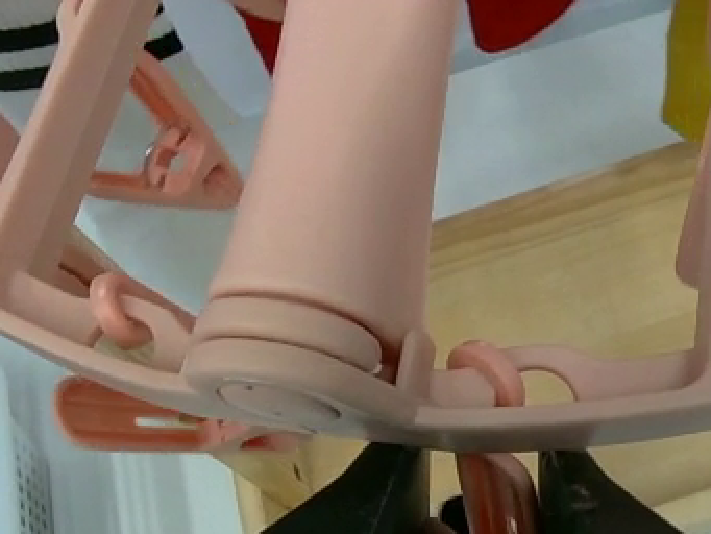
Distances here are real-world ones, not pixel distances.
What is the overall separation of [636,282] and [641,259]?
0.059 ft

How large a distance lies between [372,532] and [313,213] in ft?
0.139

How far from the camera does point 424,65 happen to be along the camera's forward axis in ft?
0.392

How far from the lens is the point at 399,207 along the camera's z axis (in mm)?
114

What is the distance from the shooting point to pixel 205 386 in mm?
107

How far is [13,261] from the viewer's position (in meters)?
0.126

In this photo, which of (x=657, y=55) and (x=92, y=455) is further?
(x=657, y=55)

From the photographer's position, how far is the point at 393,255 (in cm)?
11.3

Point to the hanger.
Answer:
(674, 393)

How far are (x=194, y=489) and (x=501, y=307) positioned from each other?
0.778 ft

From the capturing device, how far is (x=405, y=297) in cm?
11.3

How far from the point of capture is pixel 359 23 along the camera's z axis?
0.118 meters

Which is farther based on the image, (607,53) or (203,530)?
(607,53)

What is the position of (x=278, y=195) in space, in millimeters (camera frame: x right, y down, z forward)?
(-10, -9, 112)

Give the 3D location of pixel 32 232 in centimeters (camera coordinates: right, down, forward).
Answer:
(-4.7, -0.5, 12.8)

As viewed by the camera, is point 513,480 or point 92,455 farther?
point 92,455

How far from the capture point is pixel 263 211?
111mm
